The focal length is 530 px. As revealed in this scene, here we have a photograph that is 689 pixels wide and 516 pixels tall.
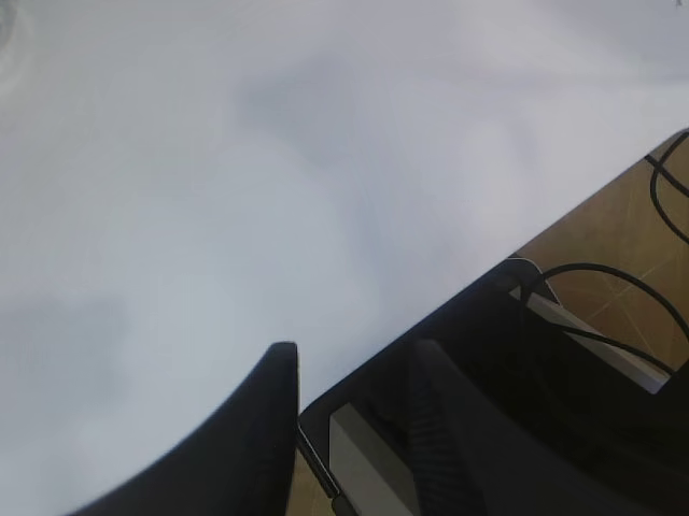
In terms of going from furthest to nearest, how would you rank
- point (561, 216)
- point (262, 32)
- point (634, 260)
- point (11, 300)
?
point (634, 260), point (561, 216), point (262, 32), point (11, 300)

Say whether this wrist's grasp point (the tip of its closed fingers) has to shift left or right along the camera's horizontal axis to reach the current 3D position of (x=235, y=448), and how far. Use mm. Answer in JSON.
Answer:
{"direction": "left", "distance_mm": 18}

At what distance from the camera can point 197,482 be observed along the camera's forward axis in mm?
68

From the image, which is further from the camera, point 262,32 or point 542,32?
point 542,32

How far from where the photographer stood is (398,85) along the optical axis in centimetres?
33.1

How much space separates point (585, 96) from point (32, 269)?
351 mm

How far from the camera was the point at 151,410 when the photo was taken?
11.62 inches

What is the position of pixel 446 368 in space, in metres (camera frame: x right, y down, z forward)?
(0.019, 0.025, 0.102)

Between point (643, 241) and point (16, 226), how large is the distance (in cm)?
125.0

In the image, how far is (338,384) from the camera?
313mm

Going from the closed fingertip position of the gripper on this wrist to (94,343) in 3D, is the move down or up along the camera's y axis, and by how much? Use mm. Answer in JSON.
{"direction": "down", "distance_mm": 25}

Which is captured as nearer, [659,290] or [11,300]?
[11,300]

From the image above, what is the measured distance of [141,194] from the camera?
0.303 m

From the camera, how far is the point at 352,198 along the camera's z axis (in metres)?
0.322

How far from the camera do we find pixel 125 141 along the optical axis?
303 millimetres

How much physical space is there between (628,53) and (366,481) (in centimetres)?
64.7

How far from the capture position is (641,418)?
0.516 m

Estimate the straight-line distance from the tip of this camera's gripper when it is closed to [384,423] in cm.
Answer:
72.0

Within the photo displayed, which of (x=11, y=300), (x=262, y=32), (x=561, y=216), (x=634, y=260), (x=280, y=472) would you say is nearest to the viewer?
(x=280, y=472)

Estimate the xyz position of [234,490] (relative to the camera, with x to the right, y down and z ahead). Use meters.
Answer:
(-0.014, 0.031, 0.066)

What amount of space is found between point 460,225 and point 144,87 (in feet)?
0.671

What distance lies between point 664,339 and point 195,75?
1.249 metres

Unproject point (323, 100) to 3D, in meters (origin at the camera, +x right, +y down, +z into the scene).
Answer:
(-0.013, -0.085, 0.323)

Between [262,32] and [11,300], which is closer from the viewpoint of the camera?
[11,300]

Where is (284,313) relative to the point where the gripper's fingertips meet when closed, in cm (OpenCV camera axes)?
(-3.8, 1.1, 19.0)

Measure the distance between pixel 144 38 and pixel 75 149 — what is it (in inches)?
2.98

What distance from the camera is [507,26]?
0.345 meters
